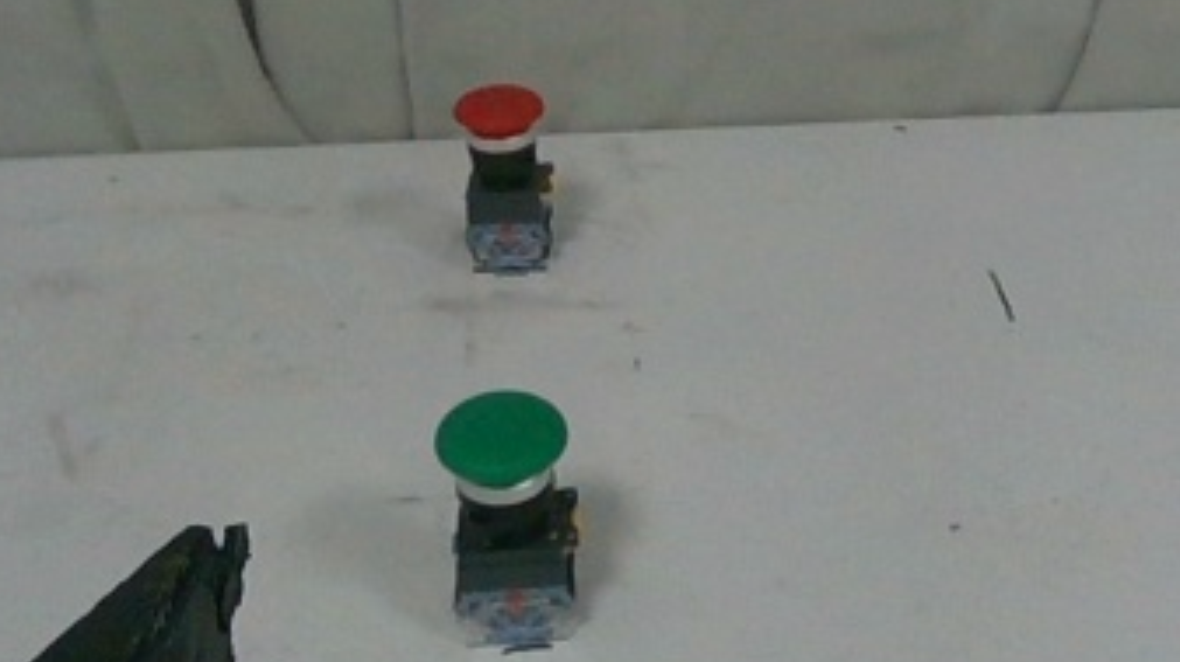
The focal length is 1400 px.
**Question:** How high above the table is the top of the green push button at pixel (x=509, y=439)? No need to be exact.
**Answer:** 0.07 m

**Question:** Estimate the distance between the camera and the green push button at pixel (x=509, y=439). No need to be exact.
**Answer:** 0.41 m

